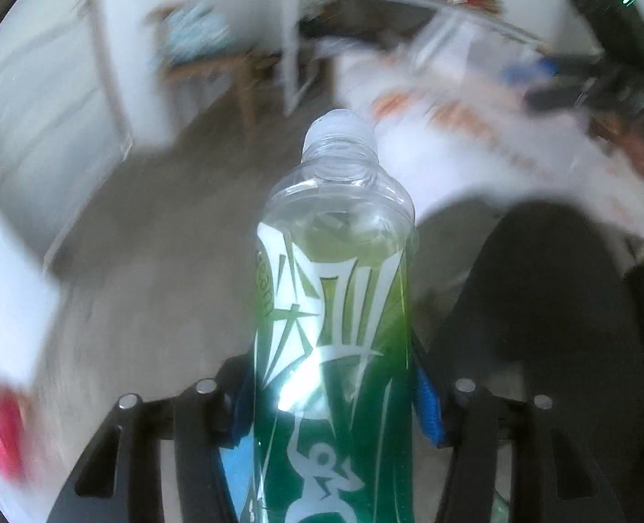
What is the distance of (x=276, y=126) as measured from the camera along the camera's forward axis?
1221 mm

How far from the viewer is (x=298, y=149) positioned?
3.576 feet

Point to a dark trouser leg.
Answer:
[553, 316]

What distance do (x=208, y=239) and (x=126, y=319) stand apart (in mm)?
346

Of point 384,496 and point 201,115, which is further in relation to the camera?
point 201,115

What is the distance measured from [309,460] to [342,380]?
0.031 metres

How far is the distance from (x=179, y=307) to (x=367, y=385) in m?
0.692

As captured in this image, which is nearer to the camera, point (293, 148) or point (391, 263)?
point (391, 263)

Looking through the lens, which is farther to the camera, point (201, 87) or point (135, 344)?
point (201, 87)

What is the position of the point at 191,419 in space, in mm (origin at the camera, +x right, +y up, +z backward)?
(-40, -47, -68)

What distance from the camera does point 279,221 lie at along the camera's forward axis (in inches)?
4.20

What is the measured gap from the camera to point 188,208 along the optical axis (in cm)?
87.3

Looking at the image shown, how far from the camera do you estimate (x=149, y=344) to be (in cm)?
58.7

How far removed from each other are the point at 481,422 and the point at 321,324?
6.0cm

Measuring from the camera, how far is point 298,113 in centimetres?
131.6

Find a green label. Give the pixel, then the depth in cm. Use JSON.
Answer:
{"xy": [336, 339], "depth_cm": 8.8}

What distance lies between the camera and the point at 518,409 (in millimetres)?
67

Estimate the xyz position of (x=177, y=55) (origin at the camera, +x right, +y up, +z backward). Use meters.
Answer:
(-0.623, 0.863, -0.815)

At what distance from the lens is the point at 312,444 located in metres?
0.077
